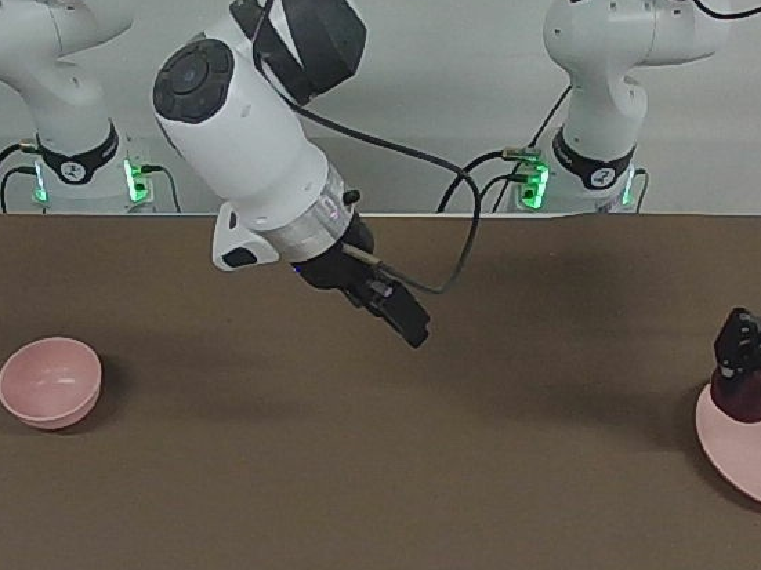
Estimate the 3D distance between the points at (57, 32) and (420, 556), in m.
0.819
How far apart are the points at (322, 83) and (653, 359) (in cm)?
62.9
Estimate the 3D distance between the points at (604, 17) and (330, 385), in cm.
59.8
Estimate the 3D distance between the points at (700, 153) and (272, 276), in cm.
131.4
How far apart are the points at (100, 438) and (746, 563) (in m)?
0.746
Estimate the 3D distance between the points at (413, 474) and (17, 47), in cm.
75.0
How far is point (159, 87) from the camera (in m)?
0.608
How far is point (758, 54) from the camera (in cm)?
176.8
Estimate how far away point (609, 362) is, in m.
1.087
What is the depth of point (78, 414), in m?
1.016
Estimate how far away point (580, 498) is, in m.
0.973
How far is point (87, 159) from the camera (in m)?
1.293
